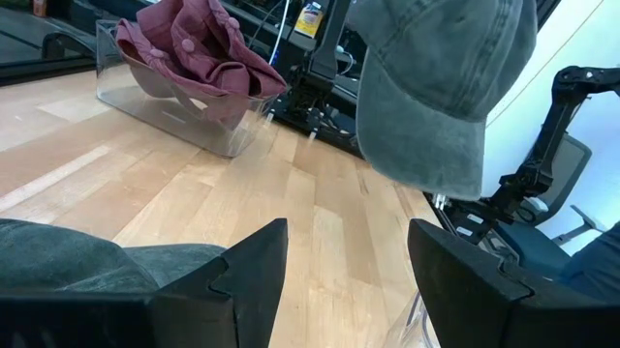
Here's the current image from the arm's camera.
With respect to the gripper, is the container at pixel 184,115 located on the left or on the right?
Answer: Left.
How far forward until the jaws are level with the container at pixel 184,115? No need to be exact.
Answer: Approximately 15 in.
